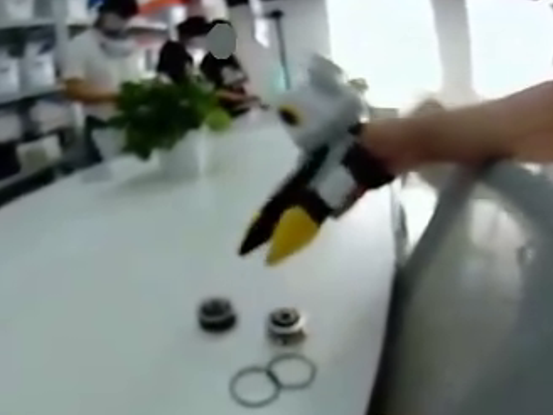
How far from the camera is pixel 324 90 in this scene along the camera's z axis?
0.32 m

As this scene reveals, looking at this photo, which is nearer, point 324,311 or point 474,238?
point 474,238

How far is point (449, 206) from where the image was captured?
40.0 centimetres

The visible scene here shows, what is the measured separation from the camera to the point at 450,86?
15.037 feet

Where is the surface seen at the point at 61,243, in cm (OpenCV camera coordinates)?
(-42.0, 6.3, 61.1)

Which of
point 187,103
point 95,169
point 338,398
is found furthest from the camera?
point 95,169

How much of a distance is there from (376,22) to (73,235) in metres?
5.32

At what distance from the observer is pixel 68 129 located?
2.77 metres

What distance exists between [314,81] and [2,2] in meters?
2.58

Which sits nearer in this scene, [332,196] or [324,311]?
[332,196]

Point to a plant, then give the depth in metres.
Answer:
[169, 115], 0.914 metres

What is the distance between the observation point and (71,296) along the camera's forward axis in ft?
1.40

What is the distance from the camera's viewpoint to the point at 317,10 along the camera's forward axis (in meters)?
4.96

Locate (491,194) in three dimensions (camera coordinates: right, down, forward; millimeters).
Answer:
(218, -21, 314)

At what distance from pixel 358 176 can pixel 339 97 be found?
7.5 cm

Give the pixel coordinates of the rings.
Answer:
(273,378)

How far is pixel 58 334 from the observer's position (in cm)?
34.5

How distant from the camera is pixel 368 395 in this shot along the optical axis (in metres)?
0.27

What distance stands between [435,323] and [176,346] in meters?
0.26
